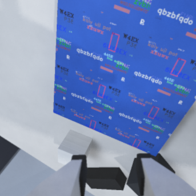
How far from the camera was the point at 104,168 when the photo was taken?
32.9 centimetres

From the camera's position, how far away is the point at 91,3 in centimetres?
16.2

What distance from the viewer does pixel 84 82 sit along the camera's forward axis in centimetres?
21.5

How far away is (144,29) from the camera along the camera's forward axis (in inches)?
6.22

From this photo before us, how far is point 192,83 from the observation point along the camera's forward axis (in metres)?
0.17

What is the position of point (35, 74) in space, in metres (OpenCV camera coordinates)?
(-0.073, -0.027, 0.257)

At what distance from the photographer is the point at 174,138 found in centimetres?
23.7

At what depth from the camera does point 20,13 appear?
0.21m

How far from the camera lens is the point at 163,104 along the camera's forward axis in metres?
0.19

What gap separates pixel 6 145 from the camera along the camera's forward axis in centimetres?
141.1
